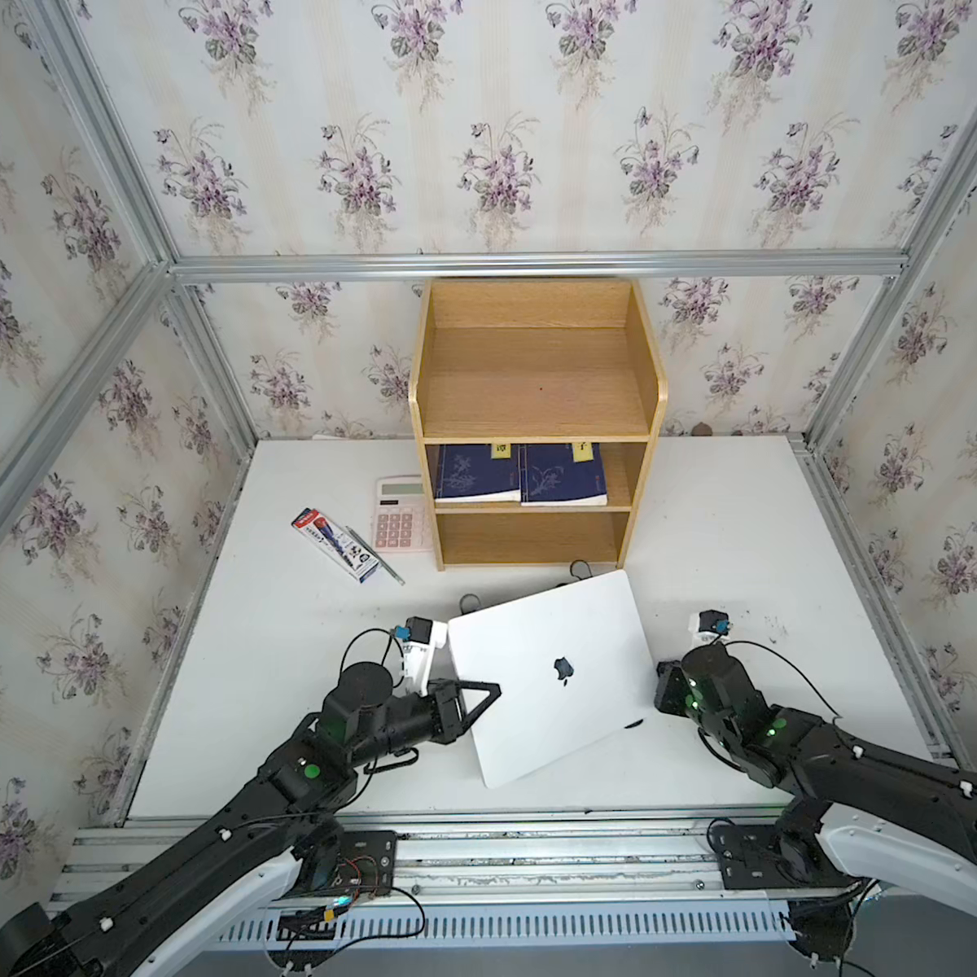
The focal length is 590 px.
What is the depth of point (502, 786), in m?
0.724
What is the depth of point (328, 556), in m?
1.039
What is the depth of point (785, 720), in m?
0.652
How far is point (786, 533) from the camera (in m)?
1.089
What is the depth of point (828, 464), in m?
1.253
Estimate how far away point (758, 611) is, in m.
0.985
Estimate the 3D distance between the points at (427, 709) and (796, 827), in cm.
42.7
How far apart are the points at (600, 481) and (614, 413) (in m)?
0.125
